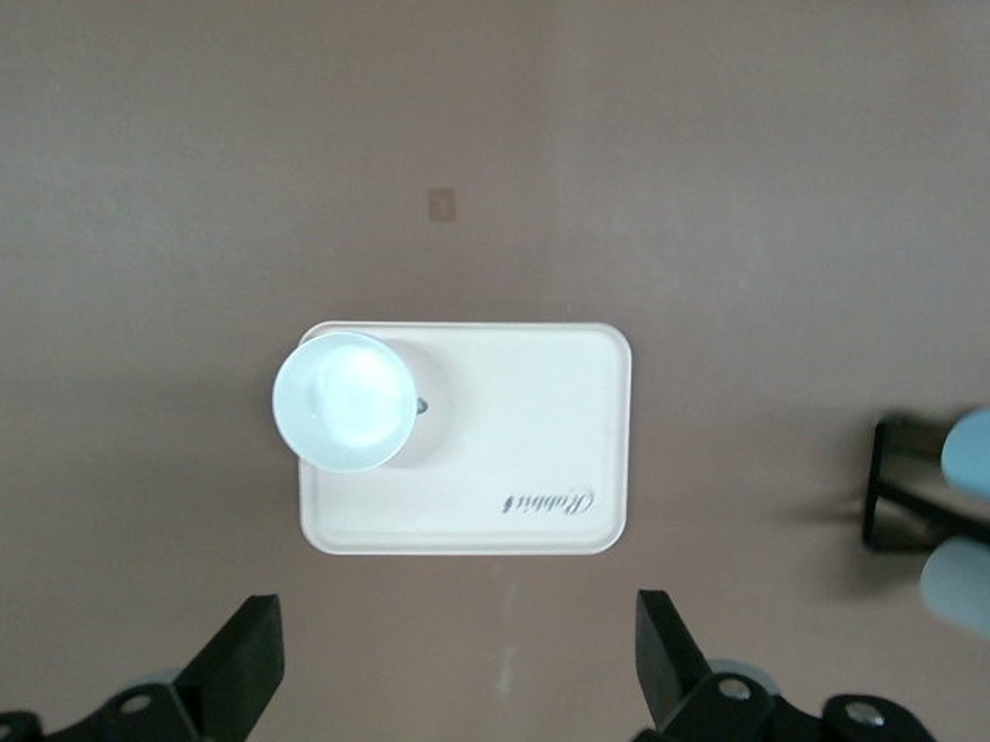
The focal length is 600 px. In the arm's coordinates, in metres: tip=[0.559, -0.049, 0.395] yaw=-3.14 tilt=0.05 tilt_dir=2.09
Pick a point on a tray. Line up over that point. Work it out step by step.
Tray: at (511, 449)
Going straight down, the gripper lands at: (477, 387)
Gap right in the picture: about 0.030 m
Gap up in the picture: about -0.060 m
Picture right, in the arm's axes = (cos(yaw), sin(yaw)) = (cos(-3.14), sin(-3.14)) = (-1.000, -0.002)
Picture up, in the arm's axes = (-sin(yaw), cos(yaw)) = (0.002, -1.000)
Move = gap right * picture right + gap up * picture up = 0.030 * (-1.000, -0.002) + (-0.060) * (0.002, -1.000) = (-0.030, 0.060) m
Target = tip + move = (0.559, -0.049) + (-0.030, 0.060) = (0.529, 0.011) m
Length of the move = sqrt((-0.030)^2 + 0.060^2) = 0.067 m
Lined up before moving (within 0.02 m)? 0.067 >= 0.02, so no
